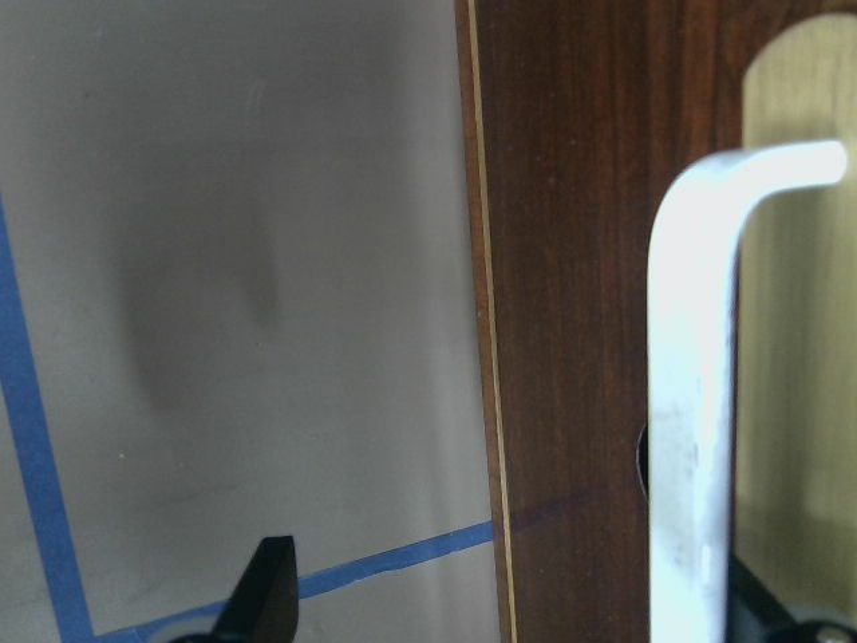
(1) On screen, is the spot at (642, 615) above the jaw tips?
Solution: No.
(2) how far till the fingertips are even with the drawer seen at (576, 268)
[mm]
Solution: About 41mm.
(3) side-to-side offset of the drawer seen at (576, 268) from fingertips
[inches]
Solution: That's 1.3in to the right.
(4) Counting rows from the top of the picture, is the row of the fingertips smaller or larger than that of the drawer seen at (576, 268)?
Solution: The row number is larger for the fingertips.
